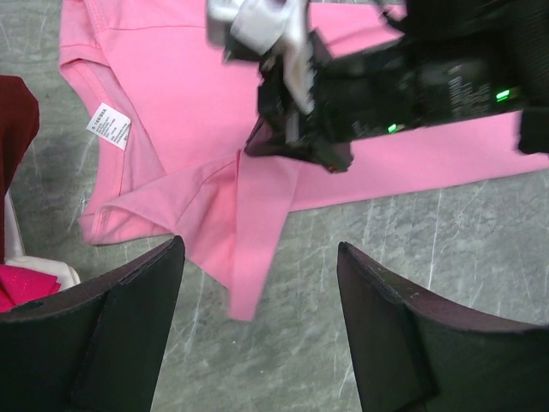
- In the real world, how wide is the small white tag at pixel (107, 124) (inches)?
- To fit around the small white tag at pixel (107, 124), the fingers should spread 1.5 in.
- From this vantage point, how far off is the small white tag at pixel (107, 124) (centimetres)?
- The distance from the camera to the small white tag at pixel (107, 124) is 32.6 cm.
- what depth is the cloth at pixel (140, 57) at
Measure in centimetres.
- In this image, the depth of the cloth at pixel (140, 57) is roughly 34.2 cm.
